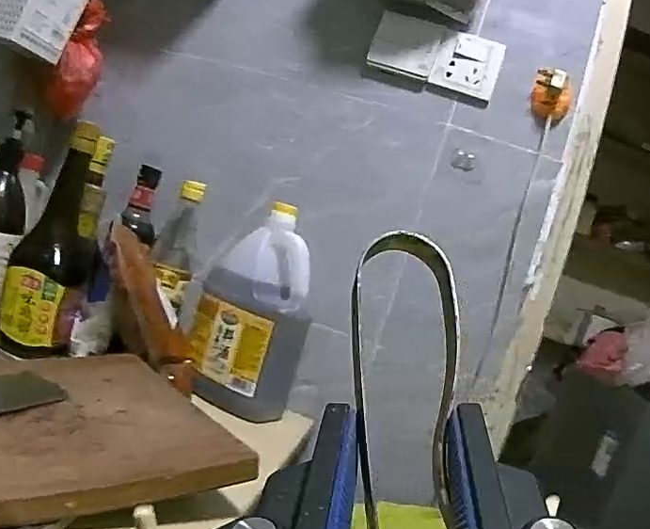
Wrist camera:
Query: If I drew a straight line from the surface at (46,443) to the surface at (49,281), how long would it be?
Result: approx. 255 millimetres
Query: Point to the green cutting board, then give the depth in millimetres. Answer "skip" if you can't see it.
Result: skip
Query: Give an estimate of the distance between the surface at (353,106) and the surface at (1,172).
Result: approx. 458 millimetres
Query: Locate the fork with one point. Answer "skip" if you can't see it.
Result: skip
